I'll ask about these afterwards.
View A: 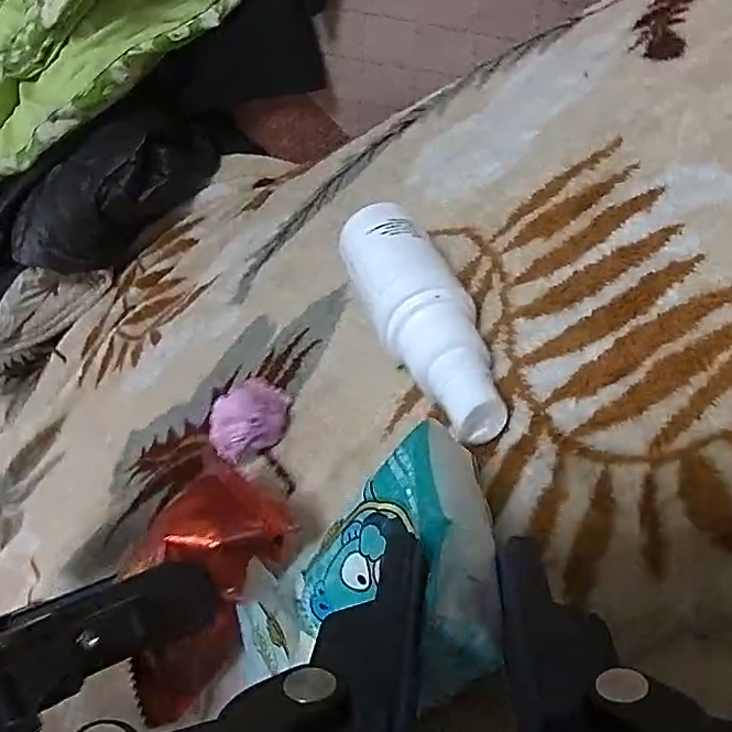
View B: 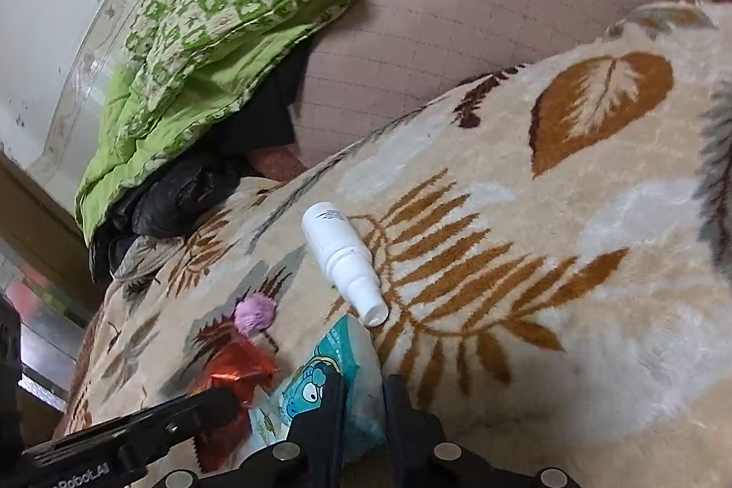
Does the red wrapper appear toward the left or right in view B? left
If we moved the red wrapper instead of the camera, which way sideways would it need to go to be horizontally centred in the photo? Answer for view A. right
